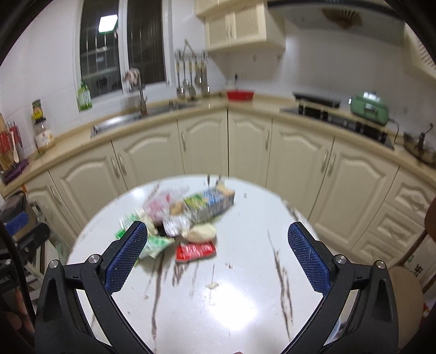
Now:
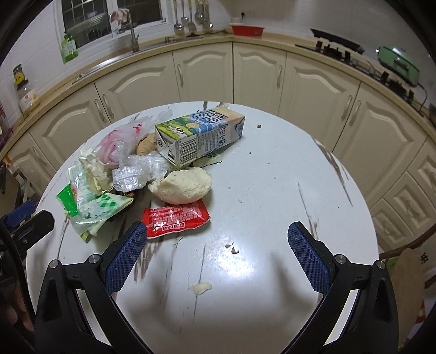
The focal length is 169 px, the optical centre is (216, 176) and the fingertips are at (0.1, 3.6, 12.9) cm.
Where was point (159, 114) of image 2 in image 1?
[180, 188]
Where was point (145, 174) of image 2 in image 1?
[179, 227]
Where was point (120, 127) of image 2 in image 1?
[156, 196]
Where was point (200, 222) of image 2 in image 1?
[211, 253]
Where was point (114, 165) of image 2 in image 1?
[158, 220]
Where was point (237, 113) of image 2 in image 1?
[230, 189]
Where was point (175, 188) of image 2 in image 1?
[197, 234]
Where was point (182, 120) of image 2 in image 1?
[199, 196]
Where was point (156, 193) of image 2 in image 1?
[186, 237]
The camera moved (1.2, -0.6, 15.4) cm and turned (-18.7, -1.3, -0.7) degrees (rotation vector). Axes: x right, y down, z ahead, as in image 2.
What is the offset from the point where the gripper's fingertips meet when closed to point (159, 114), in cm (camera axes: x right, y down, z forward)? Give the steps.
Same point in image 1: (180, 188)
Lens distortion: too large to triangulate
Depth ≈ 29.7 cm
Right of the camera ≈ -11.0 cm
Down from the camera ≈ -12.0 cm
From the fingertips = (right, down, depth) - fingertips = (-11.0, -12.0, 29.7) - (0.1, 3.6, 12.9) = (-11.1, -15.6, 16.8) cm
Between the fingers? no
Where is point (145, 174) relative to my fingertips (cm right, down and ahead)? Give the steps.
Same point in image 1: (179, 227)
Lens distortion: small
Corrected for the turn = (179, 227) rotated by (18.7, 1.3, 0.7) degrees = (184, 170)
Disparity in x = 184 - 145 = 39 px
Pixels from centre = 184 - 216 = -32 px
Depth = (focal length × move right - pixels from centre × move ahead) / disparity = (169 × 1.2 - (-32) × 15.4) / 39 = (202.8 - (-492.8)) / 39 = 695.6 / 39 = 17.8 cm
Right of the camera ≈ -8.0 cm
Down from the camera ≈ -0.2 cm
From the fingertips = (right, down, depth) - fingertips = (-8.0, -0.2, 17.8) - (0.1, 3.6, 12.9) = (-8.1, -3.8, 4.9) cm
Between the fingers? no
